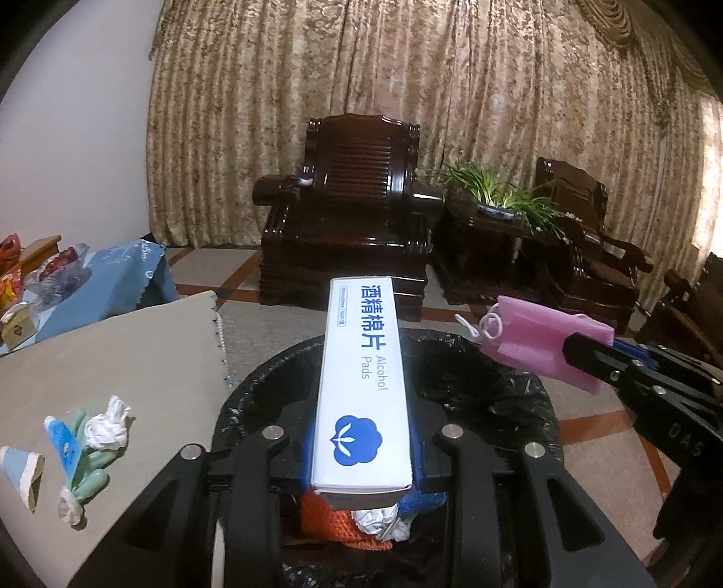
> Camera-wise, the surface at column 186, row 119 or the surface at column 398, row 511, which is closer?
the surface at column 398, row 511
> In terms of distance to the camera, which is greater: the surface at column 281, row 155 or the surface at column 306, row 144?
The surface at column 281, row 155, by depth.
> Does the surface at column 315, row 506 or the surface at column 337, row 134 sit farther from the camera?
My answer is the surface at column 337, row 134.
